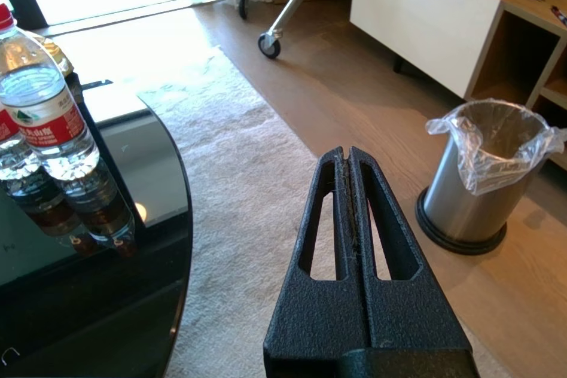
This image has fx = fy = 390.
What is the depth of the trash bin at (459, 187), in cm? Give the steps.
Actual span ≈ 36.6 cm
Endpoints: (427, 234), (517, 105)
Span in the image = sqrt((517 - 427)^2 + (234 - 105)^2) = 157 px
Distance = focal length * actual span / span in the image = 390 * 36.6 / 157 = 90.9 cm
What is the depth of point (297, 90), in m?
1.418
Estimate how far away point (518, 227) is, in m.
1.014
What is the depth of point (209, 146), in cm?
118.1
